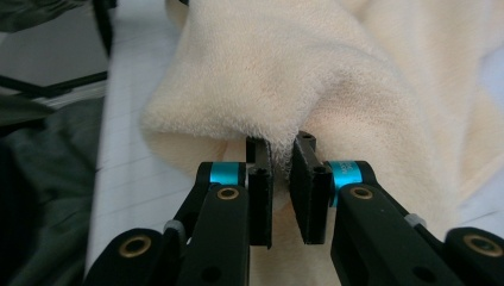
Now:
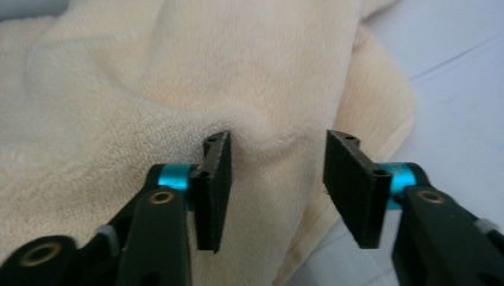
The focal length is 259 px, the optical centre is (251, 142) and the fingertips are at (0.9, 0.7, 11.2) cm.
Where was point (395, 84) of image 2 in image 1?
[498, 119]
